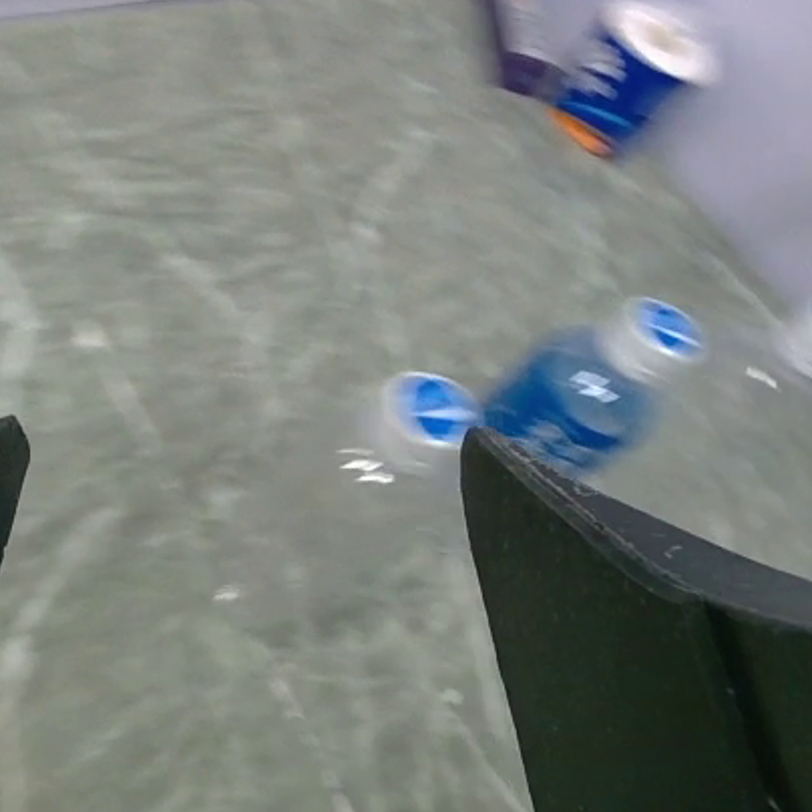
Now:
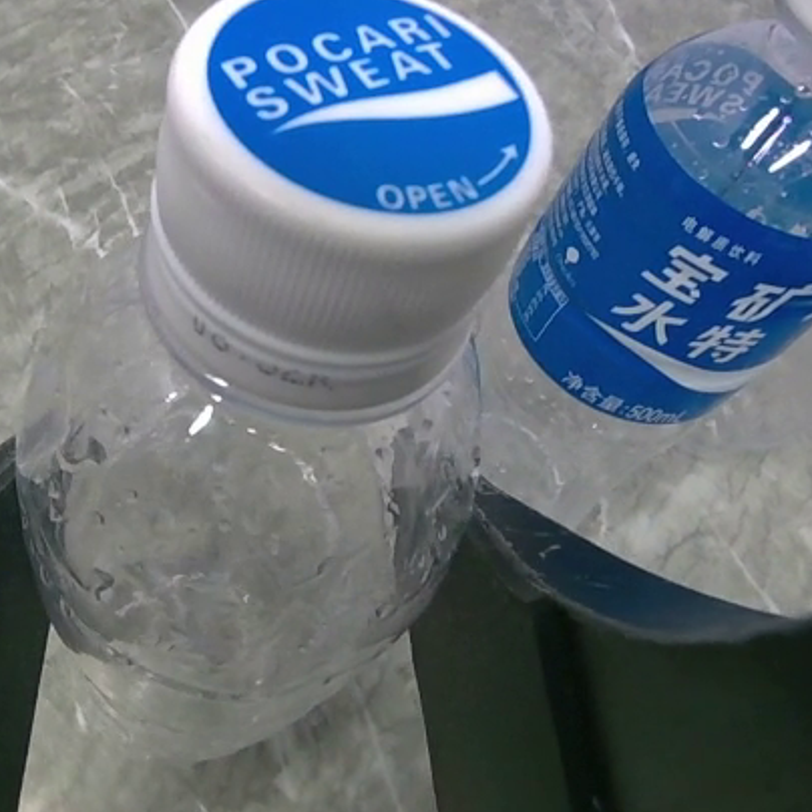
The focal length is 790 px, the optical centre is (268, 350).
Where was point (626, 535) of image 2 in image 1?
hidden
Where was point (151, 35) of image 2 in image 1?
[288, 174]
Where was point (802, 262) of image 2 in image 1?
[590, 440]
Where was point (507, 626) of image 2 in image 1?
on the gripper
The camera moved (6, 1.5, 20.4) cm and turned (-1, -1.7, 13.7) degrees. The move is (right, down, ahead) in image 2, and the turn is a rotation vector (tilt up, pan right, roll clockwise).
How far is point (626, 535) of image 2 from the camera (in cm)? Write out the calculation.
In image 1: hidden, so can't triangulate
Depth by eye ~ 28.5 cm
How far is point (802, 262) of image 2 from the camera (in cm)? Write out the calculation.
In image 1: (590, 440)
Lens distortion: small
With the camera's turn undone = (590, 440) rotated by (1, 1.7, -13.7) degrees = (628, 345)
Shift in x = 628 - 802 = -174 px
Pixels from centre = 628 - 268 = 360 px
Depth = (focal length * move right - pixels from centre * move ahead) / shift = (790 * 6 - 360 * 20.4) / (-174) = (4740 - 7344) / (-174) = -2604 / (-174) = 15.0 cm
